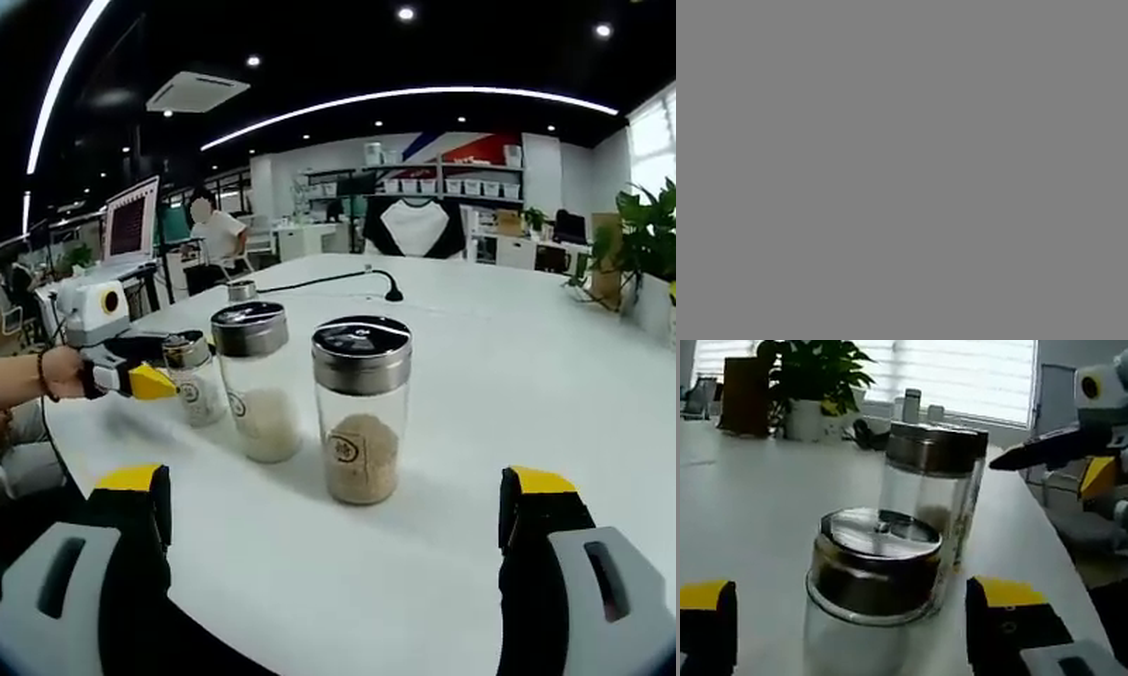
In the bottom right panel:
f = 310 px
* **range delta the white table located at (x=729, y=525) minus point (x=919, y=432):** 10.2 centimetres
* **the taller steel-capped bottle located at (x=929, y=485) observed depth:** 16.2 centimetres
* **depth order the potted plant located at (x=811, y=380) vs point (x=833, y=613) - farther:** the potted plant located at (x=811, y=380)
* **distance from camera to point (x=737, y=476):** 41.4 centimetres
